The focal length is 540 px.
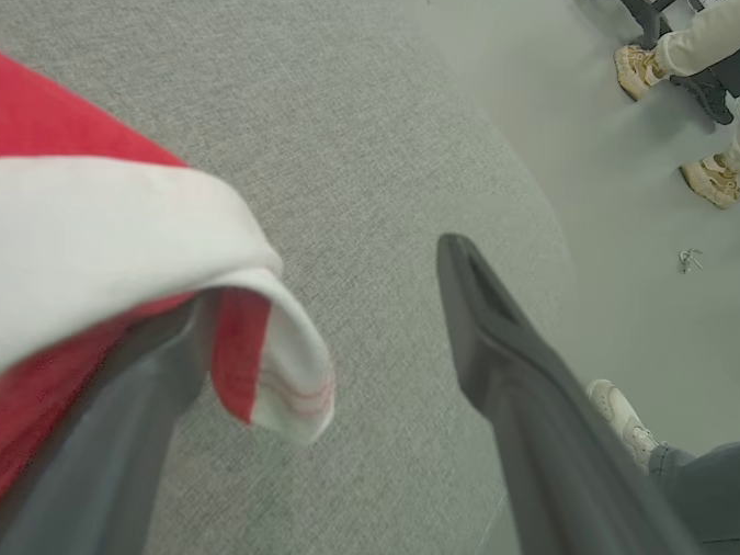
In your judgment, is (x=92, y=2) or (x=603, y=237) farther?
(x=603, y=237)

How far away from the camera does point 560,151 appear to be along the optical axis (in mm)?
1328

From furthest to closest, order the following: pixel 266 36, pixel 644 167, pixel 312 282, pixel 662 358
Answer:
pixel 644 167 → pixel 662 358 → pixel 266 36 → pixel 312 282

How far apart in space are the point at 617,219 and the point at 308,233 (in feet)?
4.276

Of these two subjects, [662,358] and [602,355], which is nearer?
[602,355]

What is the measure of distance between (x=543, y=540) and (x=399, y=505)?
0.426 ft

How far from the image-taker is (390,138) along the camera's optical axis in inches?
10.06

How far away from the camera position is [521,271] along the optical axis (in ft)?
0.975

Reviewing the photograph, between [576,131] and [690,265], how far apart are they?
1.489 feet

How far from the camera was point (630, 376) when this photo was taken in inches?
42.48

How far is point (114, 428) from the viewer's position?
6.5cm

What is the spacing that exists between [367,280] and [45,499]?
0.157 meters

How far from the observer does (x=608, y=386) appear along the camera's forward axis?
858mm

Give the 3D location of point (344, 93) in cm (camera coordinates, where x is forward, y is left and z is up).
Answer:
(24.5, 1.2, 8.7)

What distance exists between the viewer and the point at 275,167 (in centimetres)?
19.7

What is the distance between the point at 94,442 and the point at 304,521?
0.110 metres

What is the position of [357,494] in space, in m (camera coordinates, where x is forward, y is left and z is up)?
(0.177, 0.004, -0.068)

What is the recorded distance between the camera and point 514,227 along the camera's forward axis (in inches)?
12.23

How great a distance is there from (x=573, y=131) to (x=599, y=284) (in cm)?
47.4

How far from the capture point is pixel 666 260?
4.551 feet

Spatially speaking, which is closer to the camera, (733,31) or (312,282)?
(312,282)

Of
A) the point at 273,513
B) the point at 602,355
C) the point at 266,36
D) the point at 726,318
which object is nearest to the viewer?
the point at 273,513

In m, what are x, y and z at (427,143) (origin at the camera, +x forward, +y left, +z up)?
(0.277, -0.030, 0.070)
